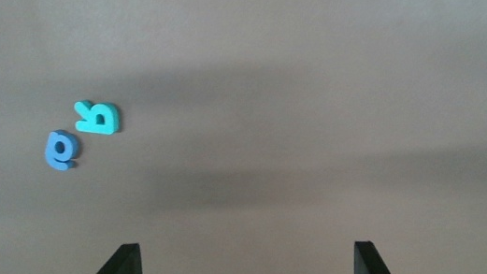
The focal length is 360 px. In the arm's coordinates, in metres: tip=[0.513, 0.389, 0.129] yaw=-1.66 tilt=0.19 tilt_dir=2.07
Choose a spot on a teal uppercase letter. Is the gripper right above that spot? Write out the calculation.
Teal uppercase letter: pixel (100, 118)
Spot straight below the gripper: (282, 154)
Gap right in the picture ~ -0.152 m
Gap up in the picture ~ 0.028 m
Picture right, in the arm's axes = (cos(yaw), sin(yaw)) = (cos(-1.66), sin(-1.66)) = (-0.089, -0.996)
Picture up, in the arm's axes = (-sin(yaw), cos(yaw)) = (0.996, -0.089)
Move = gap right * picture right + gap up * picture up = -0.152 * (-0.089, -0.996) + 0.028 * (0.996, -0.089) = (0.041, 0.149) m
New position = tip + move = (0.513, 0.389) + (0.041, 0.149) = (0.554, 0.538) m
Length of the move = sqrt(0.041**2 + 0.149**2) = 0.155 m
Lined up (within 0.02 m)? 0.155 >= 0.02, so no
